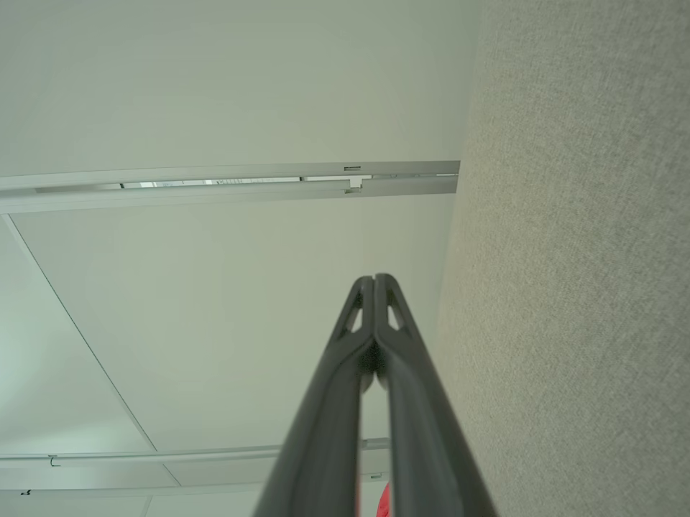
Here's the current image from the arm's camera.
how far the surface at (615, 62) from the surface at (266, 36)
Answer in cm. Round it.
Roughly 58 cm

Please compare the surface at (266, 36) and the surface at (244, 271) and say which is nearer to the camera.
The surface at (266, 36)

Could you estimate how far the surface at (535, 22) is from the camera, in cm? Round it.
Roughly 23 cm

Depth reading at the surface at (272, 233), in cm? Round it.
Roughly 79 cm

